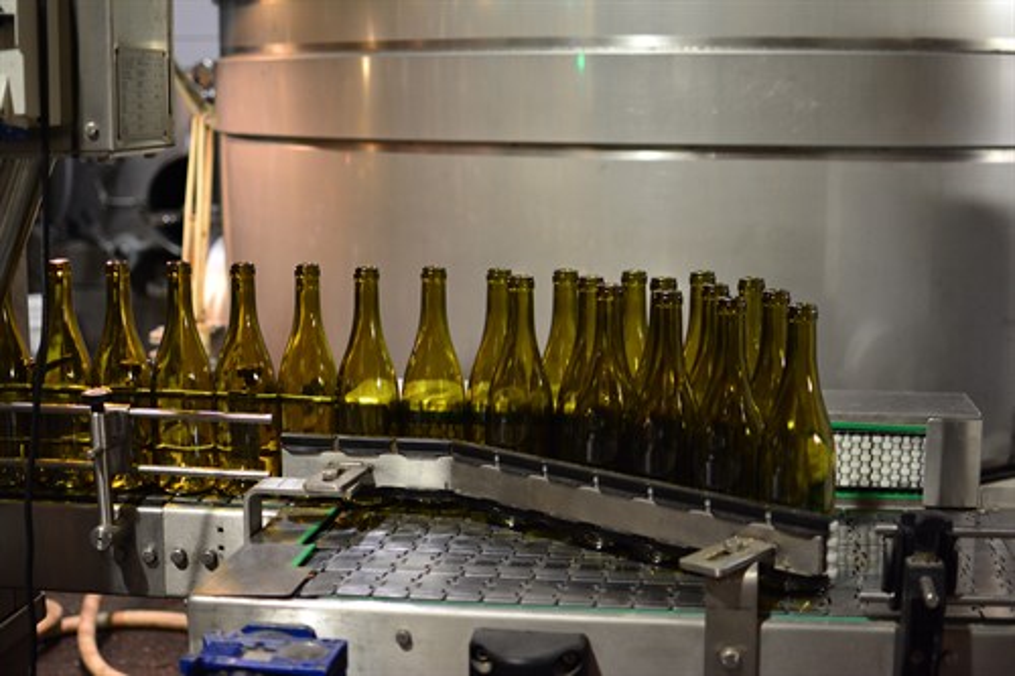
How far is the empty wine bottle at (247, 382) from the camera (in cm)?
189.3
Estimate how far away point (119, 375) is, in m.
1.930
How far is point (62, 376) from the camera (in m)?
1.881
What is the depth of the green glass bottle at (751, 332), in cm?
174.1
